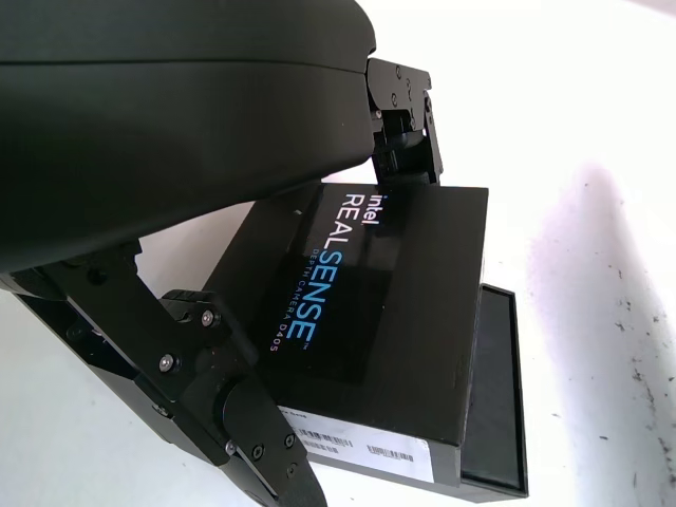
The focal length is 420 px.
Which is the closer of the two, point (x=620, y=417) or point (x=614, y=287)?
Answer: point (x=620, y=417)
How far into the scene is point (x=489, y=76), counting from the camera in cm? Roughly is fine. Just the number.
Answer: 38
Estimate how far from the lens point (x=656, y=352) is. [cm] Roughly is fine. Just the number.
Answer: 25
